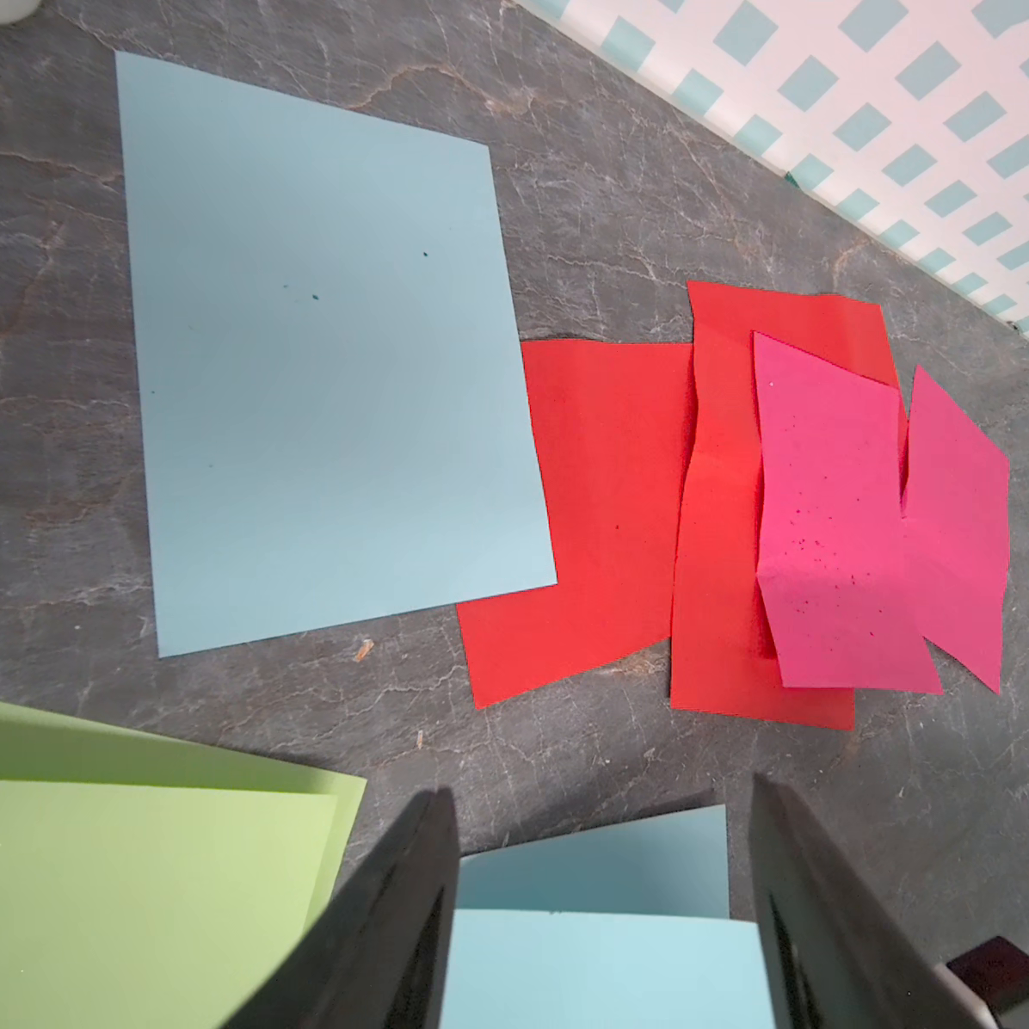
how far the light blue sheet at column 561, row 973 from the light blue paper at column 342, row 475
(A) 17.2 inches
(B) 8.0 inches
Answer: B
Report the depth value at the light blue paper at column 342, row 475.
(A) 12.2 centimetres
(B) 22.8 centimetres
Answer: B
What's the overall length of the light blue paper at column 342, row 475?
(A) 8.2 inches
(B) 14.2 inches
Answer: A
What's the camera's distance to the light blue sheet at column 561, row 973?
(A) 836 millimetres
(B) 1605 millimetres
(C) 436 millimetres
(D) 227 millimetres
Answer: D
